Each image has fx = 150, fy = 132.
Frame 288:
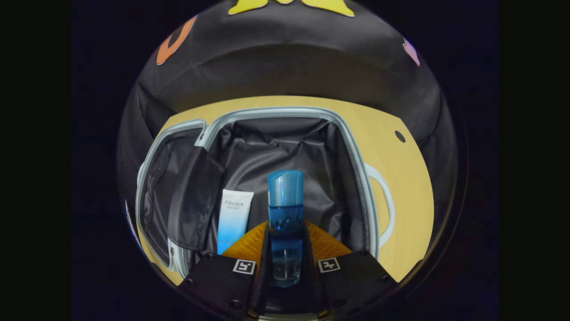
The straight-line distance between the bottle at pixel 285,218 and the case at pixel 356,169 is 13.7 cm.
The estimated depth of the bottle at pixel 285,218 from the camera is 11.8 cm.
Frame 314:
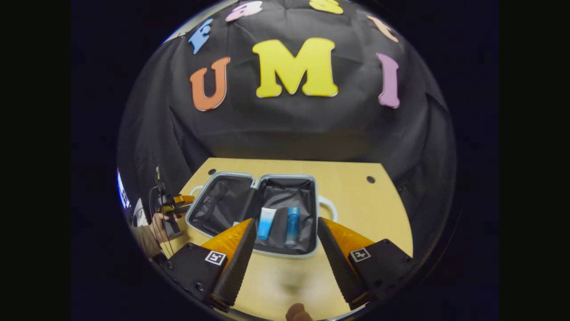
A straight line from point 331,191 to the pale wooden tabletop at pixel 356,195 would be 10.7 cm long.
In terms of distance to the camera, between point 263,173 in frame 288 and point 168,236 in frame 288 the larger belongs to point 263,173 in frame 288.
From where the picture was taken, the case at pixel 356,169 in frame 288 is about 19.3 cm away.
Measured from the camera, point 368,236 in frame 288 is 14.3 cm away.
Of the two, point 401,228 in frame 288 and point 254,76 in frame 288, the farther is point 254,76 in frame 288.
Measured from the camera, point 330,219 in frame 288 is 22.0 cm away.
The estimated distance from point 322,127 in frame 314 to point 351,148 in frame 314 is 20.7 cm.
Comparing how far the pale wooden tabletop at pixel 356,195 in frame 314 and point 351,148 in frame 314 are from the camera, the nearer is the pale wooden tabletop at pixel 356,195 in frame 314.
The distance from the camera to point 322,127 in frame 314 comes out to 65.3 cm.
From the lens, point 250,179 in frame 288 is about 26.5 cm away.
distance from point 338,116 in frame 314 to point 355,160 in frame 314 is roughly 31.0 cm
